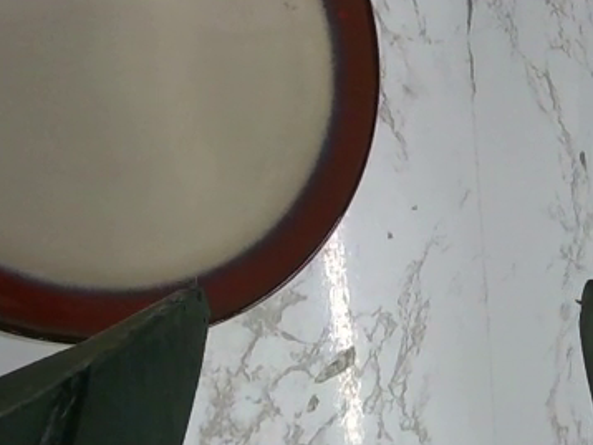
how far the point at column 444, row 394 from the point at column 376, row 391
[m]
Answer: 0.052 meters
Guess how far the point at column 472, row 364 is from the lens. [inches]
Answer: 14.8 inches
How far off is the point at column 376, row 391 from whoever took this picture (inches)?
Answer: 13.2 inches
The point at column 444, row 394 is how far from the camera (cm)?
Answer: 36.4 centimeters
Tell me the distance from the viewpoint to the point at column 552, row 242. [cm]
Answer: 41.4 centimeters
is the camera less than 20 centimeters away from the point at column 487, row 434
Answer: no
